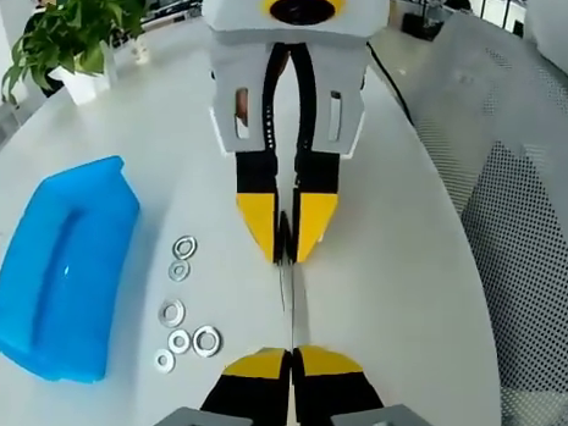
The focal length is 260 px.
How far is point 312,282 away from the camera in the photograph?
15.4 centimetres

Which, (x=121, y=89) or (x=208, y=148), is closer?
(x=208, y=148)

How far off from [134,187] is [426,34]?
5.449 metres

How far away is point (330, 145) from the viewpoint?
13.0cm

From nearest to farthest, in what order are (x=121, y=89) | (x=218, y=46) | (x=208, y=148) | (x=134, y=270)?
(x=218, y=46) < (x=134, y=270) < (x=208, y=148) < (x=121, y=89)

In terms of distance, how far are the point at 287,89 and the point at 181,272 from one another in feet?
0.886

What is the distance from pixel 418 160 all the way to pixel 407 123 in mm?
67

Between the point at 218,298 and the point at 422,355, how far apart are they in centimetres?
13.0

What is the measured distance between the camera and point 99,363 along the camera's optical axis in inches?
4.48

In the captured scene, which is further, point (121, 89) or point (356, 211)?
point (121, 89)

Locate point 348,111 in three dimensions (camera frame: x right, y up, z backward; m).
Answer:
(0.033, 0.053, -0.125)

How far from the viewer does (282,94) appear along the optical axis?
0.311 metres

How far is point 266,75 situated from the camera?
0.118 meters

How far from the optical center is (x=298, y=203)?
0.459 ft

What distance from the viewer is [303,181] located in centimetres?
13.5

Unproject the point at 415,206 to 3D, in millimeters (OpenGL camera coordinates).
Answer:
(104, 6, -185)

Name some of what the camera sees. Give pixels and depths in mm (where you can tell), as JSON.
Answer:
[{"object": "white mesh chair", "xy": [541, 219]}, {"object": "tweezers", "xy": [287, 297], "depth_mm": 149}]

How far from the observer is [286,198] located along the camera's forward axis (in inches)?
7.79
